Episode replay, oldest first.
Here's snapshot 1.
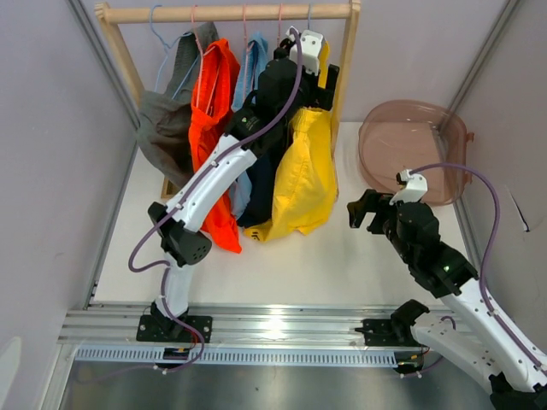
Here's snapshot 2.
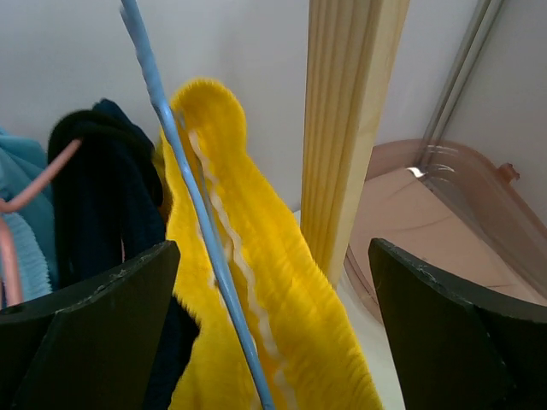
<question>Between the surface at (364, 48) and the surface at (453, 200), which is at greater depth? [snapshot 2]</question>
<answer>The surface at (453, 200)</answer>
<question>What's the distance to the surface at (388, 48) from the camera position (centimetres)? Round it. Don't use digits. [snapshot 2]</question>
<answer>Fourteen centimetres</answer>
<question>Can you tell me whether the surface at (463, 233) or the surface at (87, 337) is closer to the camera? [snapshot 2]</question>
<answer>The surface at (87, 337)</answer>
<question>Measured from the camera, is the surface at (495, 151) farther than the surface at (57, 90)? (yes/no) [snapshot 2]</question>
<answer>Yes</answer>
